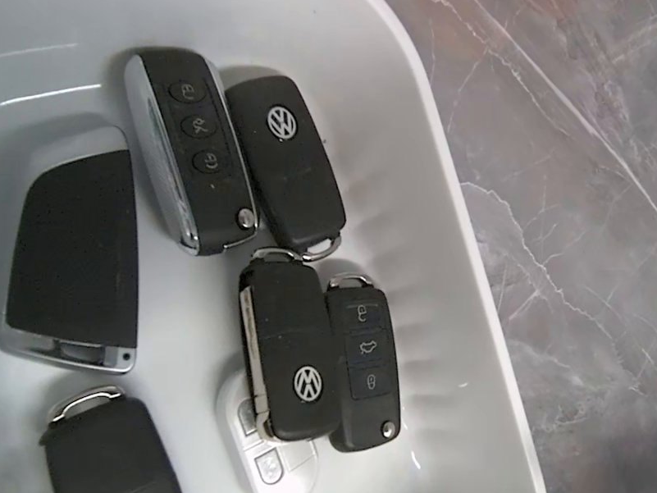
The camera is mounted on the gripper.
(1) How far from the camera would you say pixel (622, 31) is?
Solution: ~15.4 inches
(2) Straight-line distance, pixel (518, 128) to pixel (346, 223)?
Solution: ~5.3 inches
(3) Compared with pixel (518, 128), is pixel (307, 178) farther from the camera?
Solution: Nope
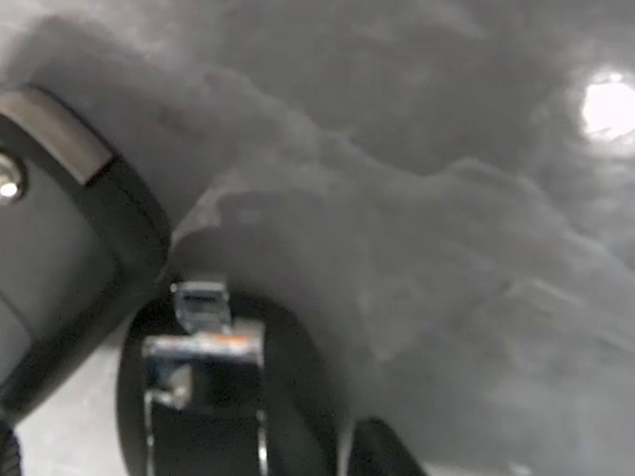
(4) How far from the camera would you say pixel (450, 137) is?
Solution: ~3.3 inches
(5) Straight-line distance, pixel (378, 193) to pixel (450, 137)?
Solution: ~0.4 inches
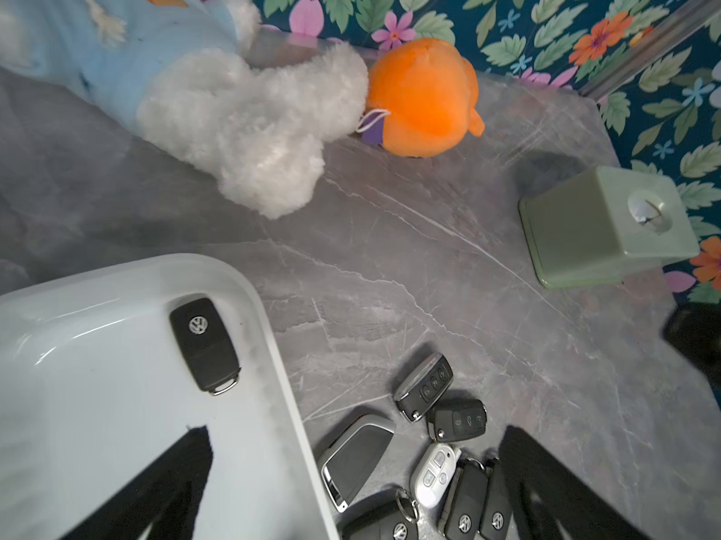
(6) How far from the camera would you say pixel (509, 74) is?
Solution: ~21.5 inches
(7) Straight-line distance, pixel (569, 68) to pixel (212, 82)?
Solution: ~25.9 inches
